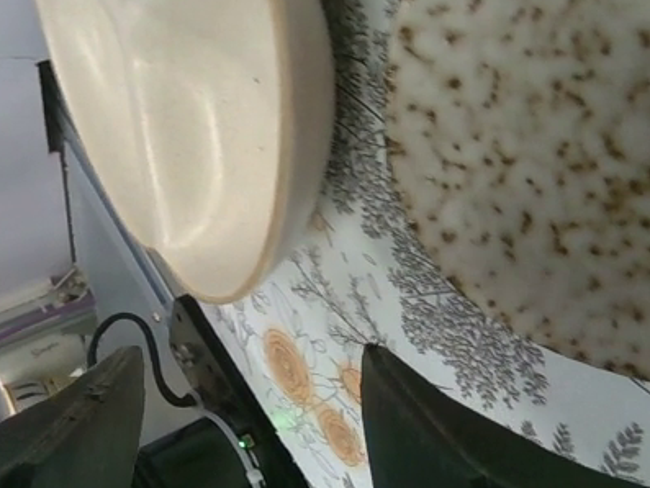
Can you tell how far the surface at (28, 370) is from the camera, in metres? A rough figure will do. 0.73
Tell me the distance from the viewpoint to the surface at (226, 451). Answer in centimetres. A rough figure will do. 35
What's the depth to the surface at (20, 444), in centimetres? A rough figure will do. 8
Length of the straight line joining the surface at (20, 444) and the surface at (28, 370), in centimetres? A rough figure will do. 73
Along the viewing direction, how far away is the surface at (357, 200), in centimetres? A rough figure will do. 21
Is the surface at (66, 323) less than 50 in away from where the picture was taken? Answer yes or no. Yes
